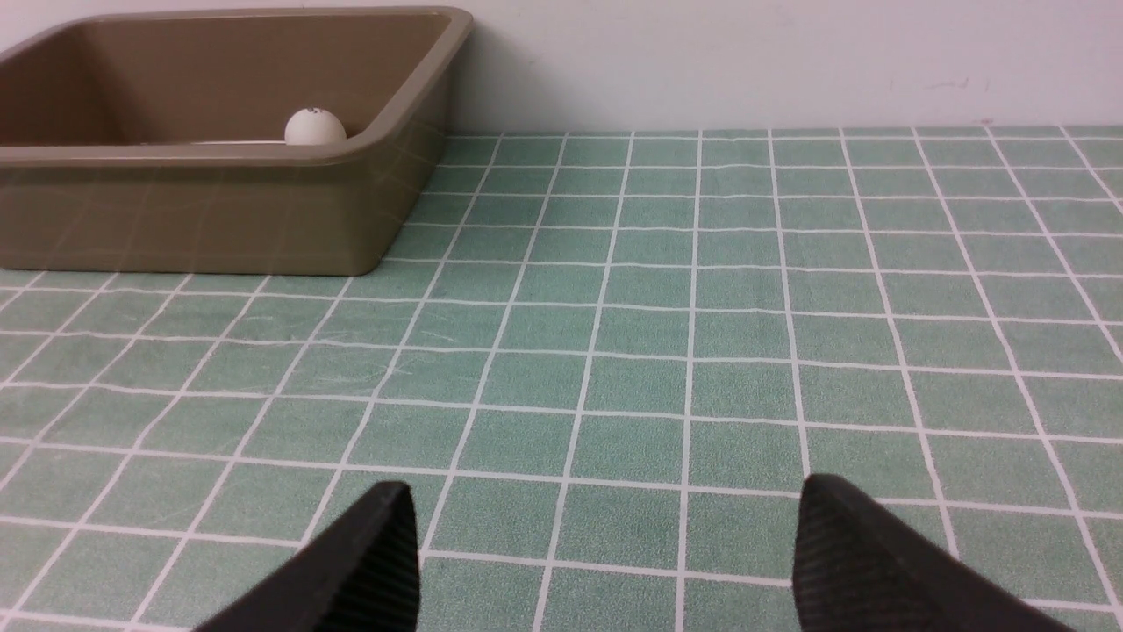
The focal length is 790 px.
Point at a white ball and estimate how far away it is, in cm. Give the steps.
Position in the image: (313, 128)
Edge pixels: (286, 126), (342, 126)
Span in pixels = 342 − 286 = 56 px
Real span ≈ 3.7 cm
Depth = focal length × real span ÷ span in pixels = 790 × 3.7 ÷ 56 = 52.2 cm
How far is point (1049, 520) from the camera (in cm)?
29.5
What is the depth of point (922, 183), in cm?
49.6
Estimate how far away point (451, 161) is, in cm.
56.3
